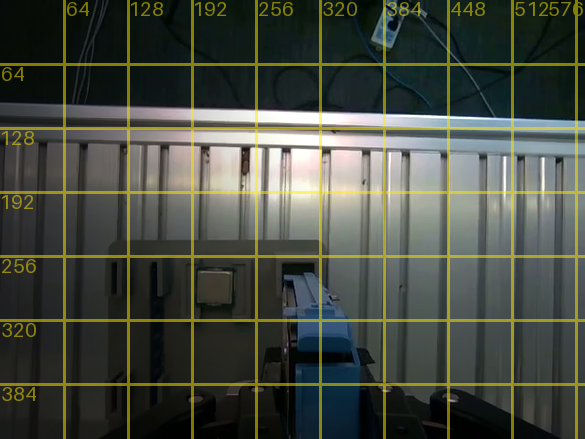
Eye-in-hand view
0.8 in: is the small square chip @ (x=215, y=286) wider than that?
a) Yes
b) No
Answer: a
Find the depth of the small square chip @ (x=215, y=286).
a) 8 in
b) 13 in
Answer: b
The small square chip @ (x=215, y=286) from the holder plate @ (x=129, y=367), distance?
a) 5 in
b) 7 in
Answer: a
